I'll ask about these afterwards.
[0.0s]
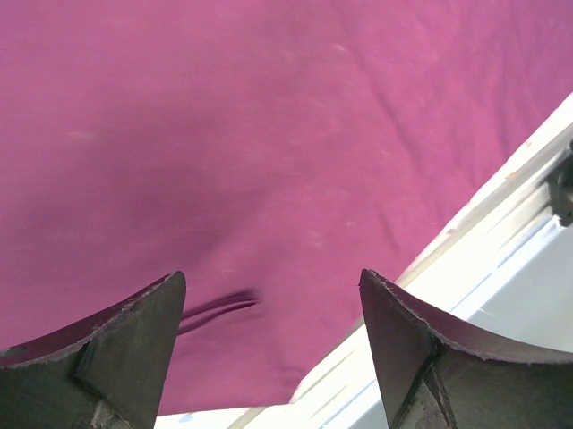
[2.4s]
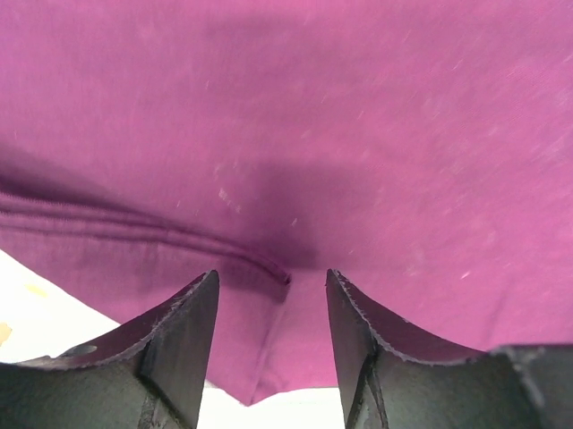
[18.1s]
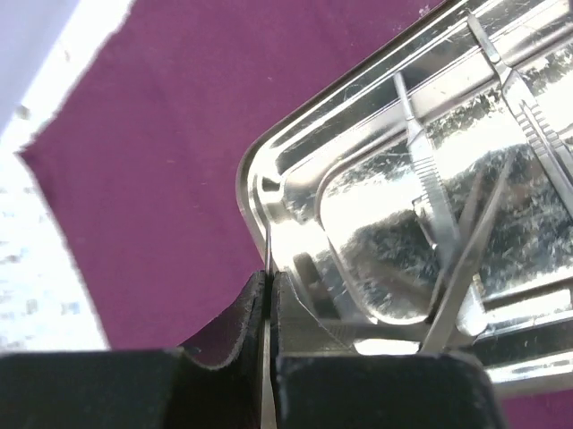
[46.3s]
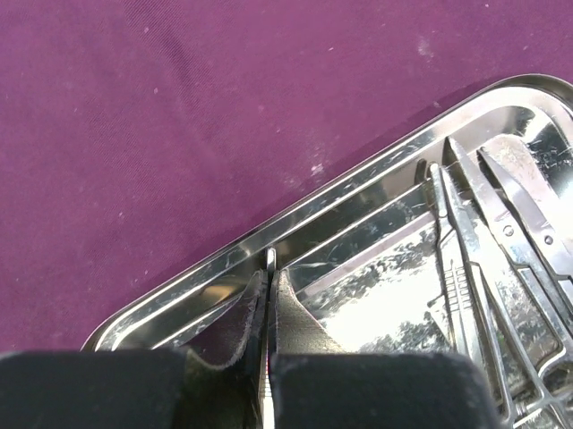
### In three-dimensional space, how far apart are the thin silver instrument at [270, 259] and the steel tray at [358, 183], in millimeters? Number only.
49

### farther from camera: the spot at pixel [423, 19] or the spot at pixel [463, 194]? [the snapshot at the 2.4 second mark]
spot at pixel [463, 194]

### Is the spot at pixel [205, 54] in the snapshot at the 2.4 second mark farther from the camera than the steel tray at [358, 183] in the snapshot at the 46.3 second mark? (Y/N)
N.

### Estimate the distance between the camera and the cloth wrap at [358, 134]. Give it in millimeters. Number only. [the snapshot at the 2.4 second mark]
140

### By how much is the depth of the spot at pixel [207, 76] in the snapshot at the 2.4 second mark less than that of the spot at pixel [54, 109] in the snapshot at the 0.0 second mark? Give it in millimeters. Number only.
26

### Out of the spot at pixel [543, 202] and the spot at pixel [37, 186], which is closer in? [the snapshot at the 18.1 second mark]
spot at pixel [543, 202]

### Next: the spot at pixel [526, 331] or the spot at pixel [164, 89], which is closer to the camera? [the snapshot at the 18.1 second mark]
spot at pixel [526, 331]

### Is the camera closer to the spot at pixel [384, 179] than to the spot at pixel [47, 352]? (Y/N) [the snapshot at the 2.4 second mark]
Y.

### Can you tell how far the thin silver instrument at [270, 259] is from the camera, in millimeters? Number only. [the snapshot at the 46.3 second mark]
148

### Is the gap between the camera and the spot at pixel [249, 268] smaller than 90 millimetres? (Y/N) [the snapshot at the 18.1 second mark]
N.

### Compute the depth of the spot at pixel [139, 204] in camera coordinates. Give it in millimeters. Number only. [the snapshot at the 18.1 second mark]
274

